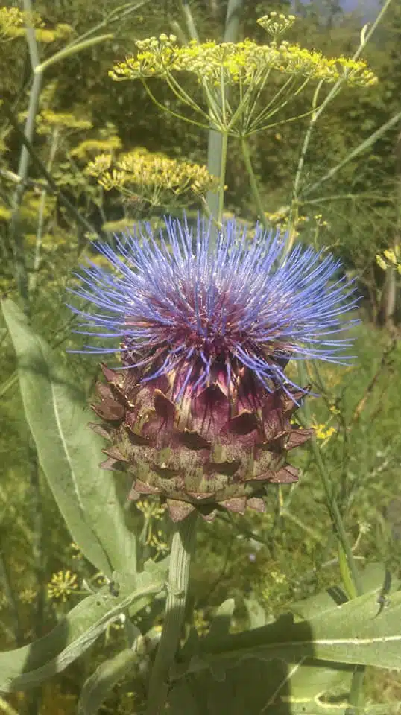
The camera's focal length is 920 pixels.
Tell me how far into the scene the fennel flower cluster near column 239, row 60 sits, measured from the camera. Tell me briefly.

42.1cm.

Find the distance between the blue thistle florets near column 215, row 305 and the camera. Tell me briefly.

Its depth is about 37.8cm.

What's the 3D distance the blue thistle florets near column 215, row 305 to the fennel flower cluster near column 239, row 60? Tell me briefly.

Around 12.3cm, point to point.

What depth would a depth sensor at the camera report for point column 209, row 357? Tell me briefly.

It's 36.5cm away.

Quick one: depth of point column 130, row 459? Tell me briefly.

Approximately 36.1cm.

Estimate the camera's range to point column 359, row 614. Tell me briefly.

Somewhere near 37.6cm.

Would you say point column 228, row 358 lies more than 20cm from where the camera is? Return a boolean.

True

